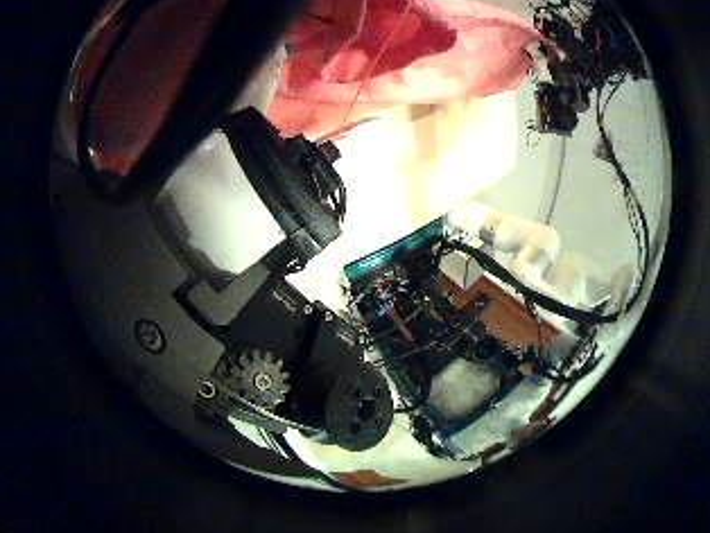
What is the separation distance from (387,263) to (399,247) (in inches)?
2.21

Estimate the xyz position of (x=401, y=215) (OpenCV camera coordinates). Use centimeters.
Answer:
(9.7, -10.0, 34.3)

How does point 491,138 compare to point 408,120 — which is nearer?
point 408,120

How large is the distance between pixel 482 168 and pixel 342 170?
0.414 metres

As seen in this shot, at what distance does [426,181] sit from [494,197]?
114.7 cm

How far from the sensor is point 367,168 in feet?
0.810

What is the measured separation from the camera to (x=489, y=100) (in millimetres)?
215

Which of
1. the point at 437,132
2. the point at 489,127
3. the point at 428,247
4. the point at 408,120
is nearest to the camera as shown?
the point at 408,120

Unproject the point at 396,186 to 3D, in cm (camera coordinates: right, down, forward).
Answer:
(8.0, -14.4, 29.1)

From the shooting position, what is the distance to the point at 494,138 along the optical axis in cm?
30.2

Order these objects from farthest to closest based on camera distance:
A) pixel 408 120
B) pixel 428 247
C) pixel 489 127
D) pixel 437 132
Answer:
pixel 428 247 → pixel 489 127 → pixel 437 132 → pixel 408 120

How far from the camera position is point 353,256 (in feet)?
1.209

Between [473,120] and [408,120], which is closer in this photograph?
[408,120]

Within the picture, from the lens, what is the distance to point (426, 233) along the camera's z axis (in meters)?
0.484

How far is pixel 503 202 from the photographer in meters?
0.945

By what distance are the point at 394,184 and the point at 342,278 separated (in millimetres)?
267

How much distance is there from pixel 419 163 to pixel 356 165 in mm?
136

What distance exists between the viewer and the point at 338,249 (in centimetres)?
34.2

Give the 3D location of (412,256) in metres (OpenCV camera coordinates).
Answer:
(0.172, -0.023, 0.522)

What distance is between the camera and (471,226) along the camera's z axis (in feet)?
1.340

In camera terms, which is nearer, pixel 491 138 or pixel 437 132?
pixel 437 132

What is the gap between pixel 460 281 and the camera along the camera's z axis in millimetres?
1307

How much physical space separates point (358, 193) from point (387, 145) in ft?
0.322
